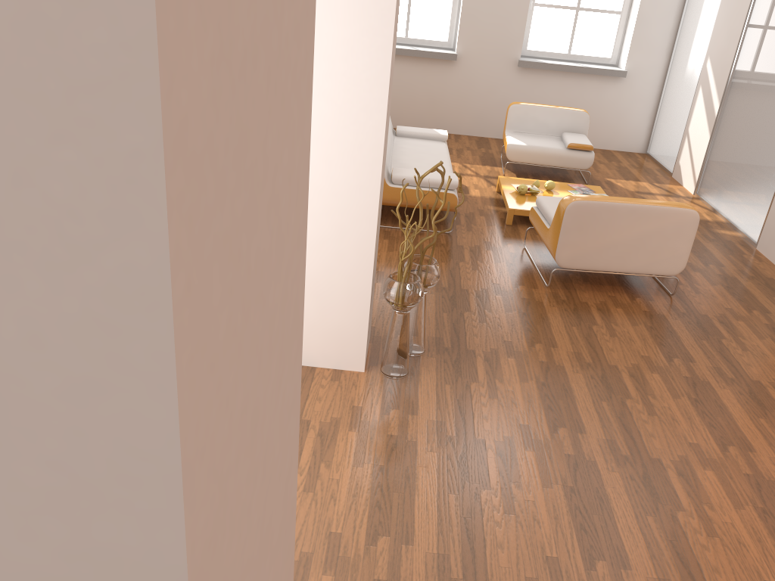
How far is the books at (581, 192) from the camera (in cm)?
628.2
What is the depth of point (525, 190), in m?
6.09
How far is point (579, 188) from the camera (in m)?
6.43
